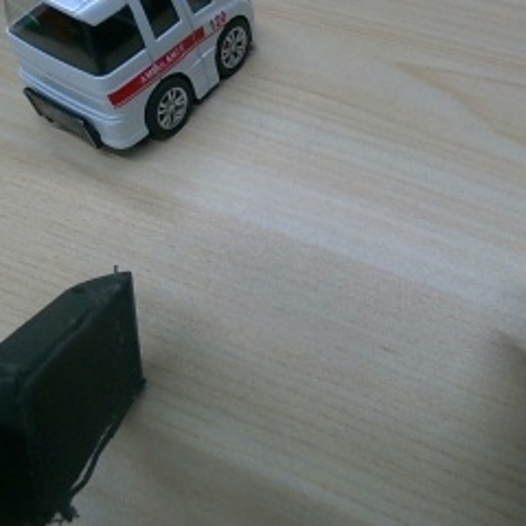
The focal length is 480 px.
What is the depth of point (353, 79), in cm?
14.2
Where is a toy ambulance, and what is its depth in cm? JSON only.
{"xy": [123, 60], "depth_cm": 11.0}
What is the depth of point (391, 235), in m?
0.12
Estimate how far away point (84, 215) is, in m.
0.12
